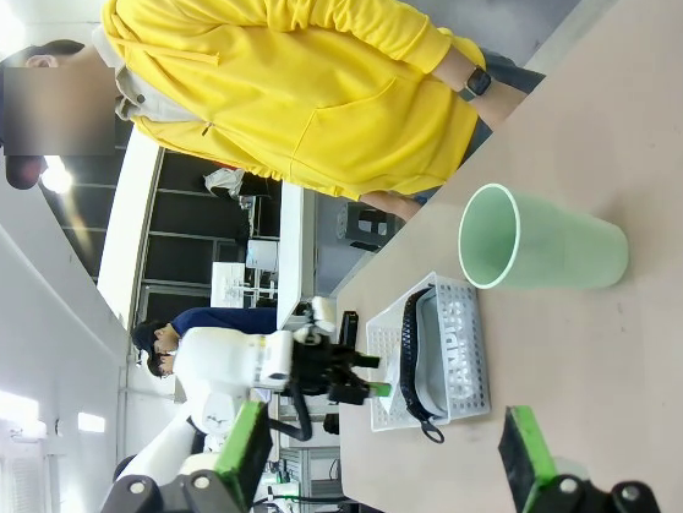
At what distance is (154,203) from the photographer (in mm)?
5677

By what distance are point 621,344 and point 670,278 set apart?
0.08 meters

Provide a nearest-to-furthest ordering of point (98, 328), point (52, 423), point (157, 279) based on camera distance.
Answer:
point (52, 423), point (98, 328), point (157, 279)

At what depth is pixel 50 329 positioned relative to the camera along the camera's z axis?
2.97 meters

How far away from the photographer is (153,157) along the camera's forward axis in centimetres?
538.1

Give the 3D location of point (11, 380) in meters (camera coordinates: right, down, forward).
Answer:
(-2.148, 0.763, 2.240)

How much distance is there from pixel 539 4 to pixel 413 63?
1.31 m

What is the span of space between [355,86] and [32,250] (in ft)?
10.07

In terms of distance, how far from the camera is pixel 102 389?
4152mm

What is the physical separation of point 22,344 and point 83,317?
1.35 metres

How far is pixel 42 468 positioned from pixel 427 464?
3.07m

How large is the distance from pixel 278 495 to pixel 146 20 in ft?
7.53

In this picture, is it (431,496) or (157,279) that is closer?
(431,496)

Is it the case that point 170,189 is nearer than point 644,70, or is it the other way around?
point 644,70

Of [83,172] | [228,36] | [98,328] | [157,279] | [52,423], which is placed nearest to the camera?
[228,36]

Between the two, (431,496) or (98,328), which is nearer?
(431,496)

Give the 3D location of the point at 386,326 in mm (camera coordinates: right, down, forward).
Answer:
(86, 134, 844)

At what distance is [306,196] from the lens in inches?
85.09

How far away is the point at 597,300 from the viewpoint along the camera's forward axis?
0.40m

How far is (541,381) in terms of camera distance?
18.60 inches

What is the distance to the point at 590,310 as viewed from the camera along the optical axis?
41.3cm

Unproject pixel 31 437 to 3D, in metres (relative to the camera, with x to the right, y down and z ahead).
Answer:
(-2.151, 1.204, 2.346)

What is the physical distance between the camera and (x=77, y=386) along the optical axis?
3426mm
